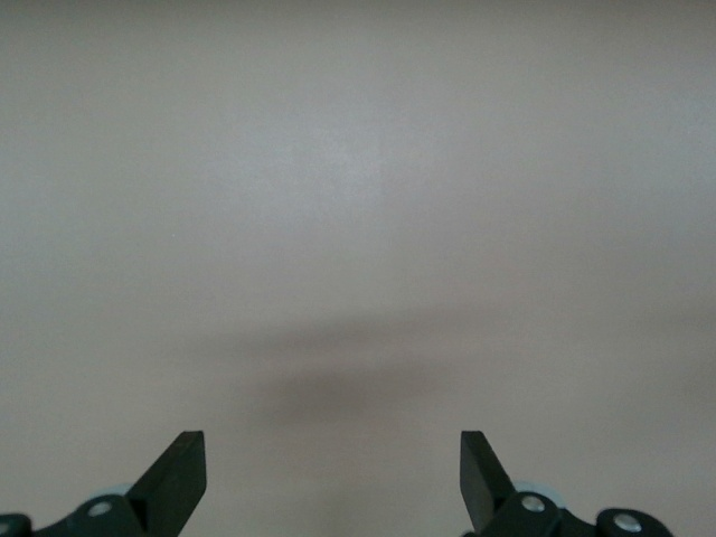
> Give the depth of point <219, 175> relative to the camera.
~54.3 cm
> how far is point <340, 198> from point <605, 254> in real life
~36.2 cm
> Please report the distance between the lens and point <340, 198>.
~55.3 cm
> Out of point <463, 488> and point <395, 234>, which one is the farther away?
point <395, 234>
